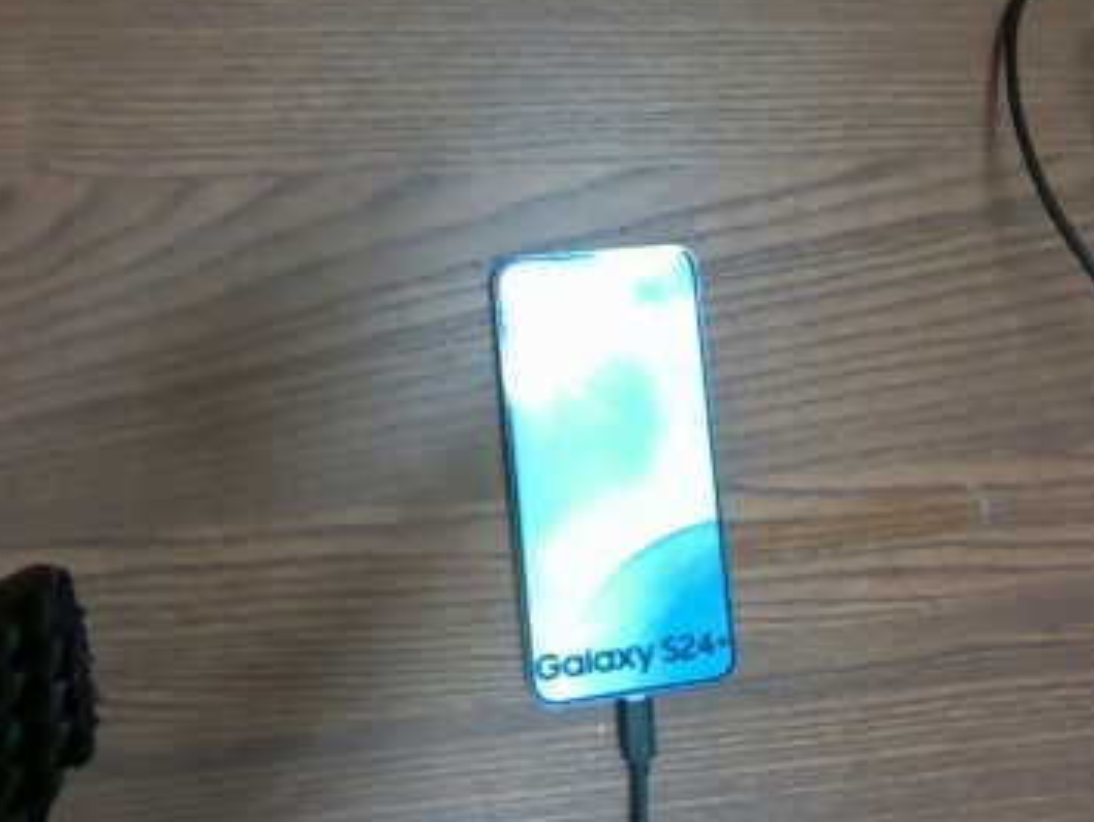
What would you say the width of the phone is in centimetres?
7.3
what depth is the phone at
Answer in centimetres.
35.9
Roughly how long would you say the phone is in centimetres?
15.8
